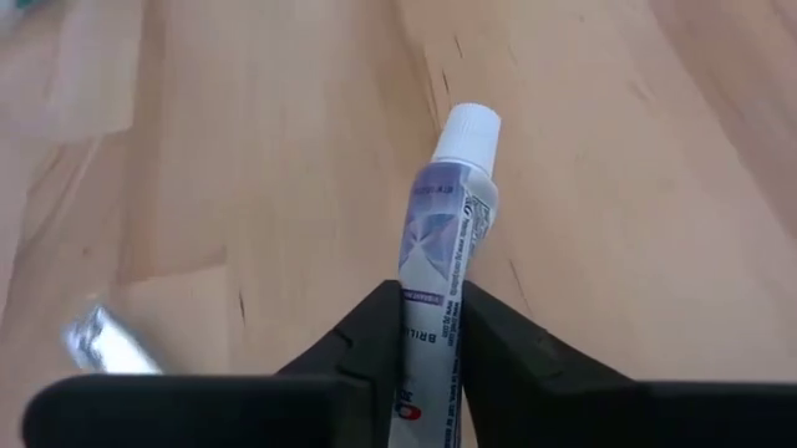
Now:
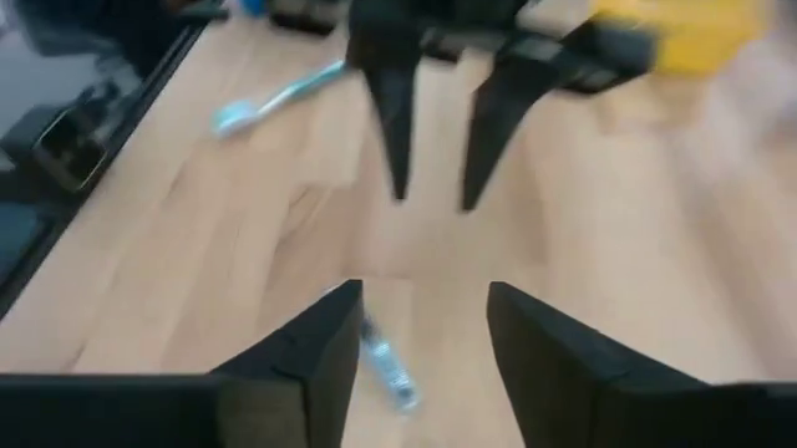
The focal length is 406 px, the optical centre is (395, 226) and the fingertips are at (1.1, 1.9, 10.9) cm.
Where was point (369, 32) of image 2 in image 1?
out of view
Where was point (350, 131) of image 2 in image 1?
[121, 52]
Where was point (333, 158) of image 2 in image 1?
[97, 99]
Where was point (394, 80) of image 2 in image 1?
out of view
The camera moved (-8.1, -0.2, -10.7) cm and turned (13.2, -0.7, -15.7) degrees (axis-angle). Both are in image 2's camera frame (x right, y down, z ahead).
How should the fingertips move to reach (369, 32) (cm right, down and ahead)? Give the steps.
Match in image 1: out of view, so can't triangulate
Depth ≈ 16.7 cm
Right of the camera = (x - centre x) · depth / focal length = (369 - 395) · 16.7 / 406 = -1.1 cm
Down from the camera = (y - centre y) · depth / focal length = (32 - 226) · 16.7 / 406 = -8.0 cm
Offset = (right, down, depth) - fingertips = (-1.1, -8.0, 16.7) - (1.1, 1.9, 10.9) = (-2.2, -9.9, 5.8) cm
If I closed now, would that point be between the fingertips? no
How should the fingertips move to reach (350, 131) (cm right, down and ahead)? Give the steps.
Match in image 1: (121, 52)
Lens distortion: small
Without the rotation = (121, 52) rotated by (-13.2, 0.7, 15.7) degrees = (190, 95)
Shift in x = 190 - 350 = -160 px
Pixels from centre = 190 - 395 = -205 px
Depth = (focal length · move right - pixels from centre · move ahead) / shift = (406 · (-8.1) - (-205) · (-10.7)) / (-160) = (-3288.6 - 2193.5) / (-160) = -5482.1 / (-160) = 34.3 cm
Right of the camera = (x - centre x) · depth / focal length = (350 - 395) · 34.3 / 406 = -3.8 cm
Down from the camera = (y - centre y) · depth / focal length = (131 - 226) · 34.3 / 406 = -8.0 cm
Offset = (right, down, depth) - fingertips = (-3.8, -8.0, 34.3) - (1.1, 1.9, 10.9) = (-4.9, -9.9, 23.4) cm
If I closed now, would that point be between the fingertips? no
